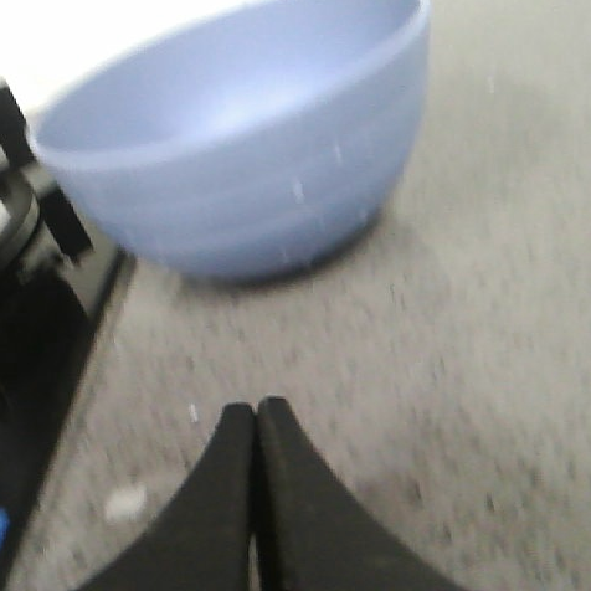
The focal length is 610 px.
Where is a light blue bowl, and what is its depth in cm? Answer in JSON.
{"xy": [215, 159], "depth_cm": 16.5}
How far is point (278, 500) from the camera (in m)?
0.08
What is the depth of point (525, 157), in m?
0.25
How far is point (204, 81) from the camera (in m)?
0.29
